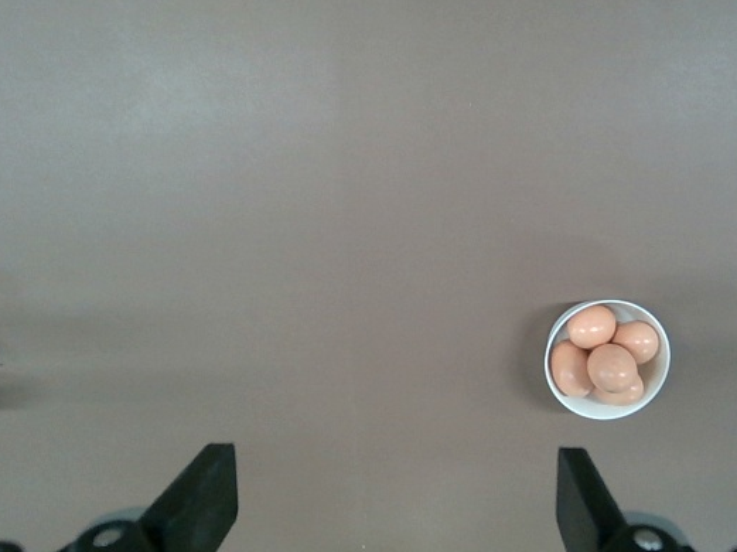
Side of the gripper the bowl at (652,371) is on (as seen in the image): right
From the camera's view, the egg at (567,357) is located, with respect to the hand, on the right.
